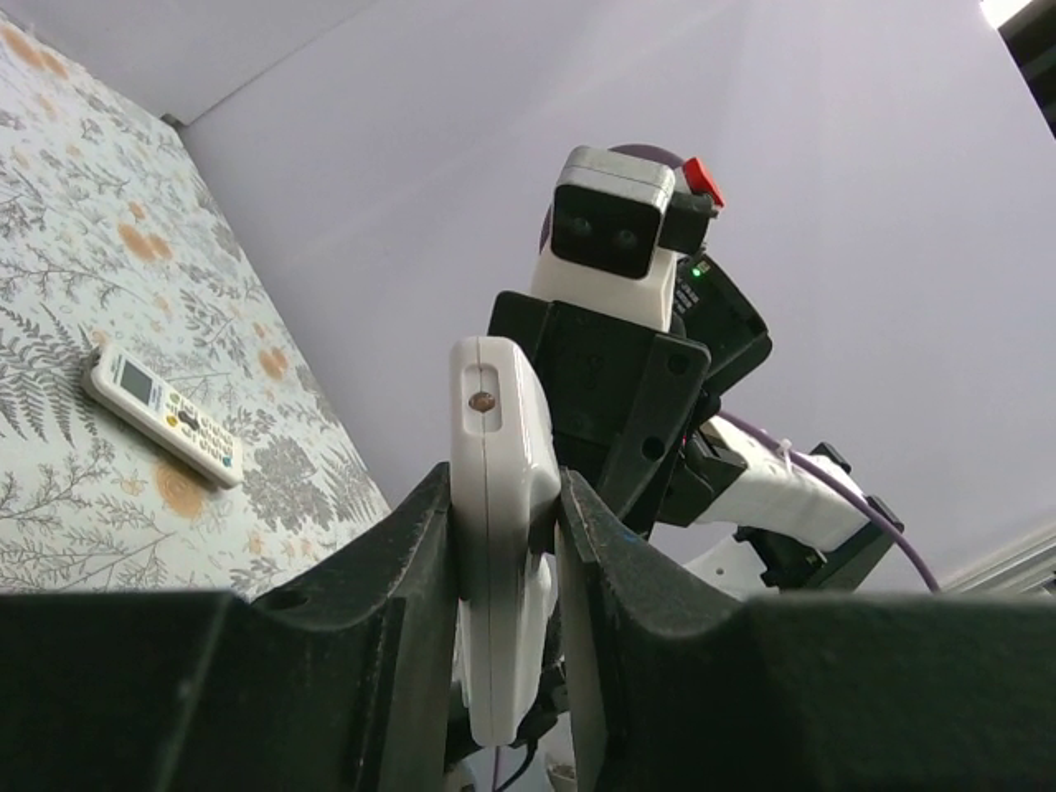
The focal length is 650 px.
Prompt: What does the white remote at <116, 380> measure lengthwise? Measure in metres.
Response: about 0.131m

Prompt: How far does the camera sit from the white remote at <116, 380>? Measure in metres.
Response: about 0.411m

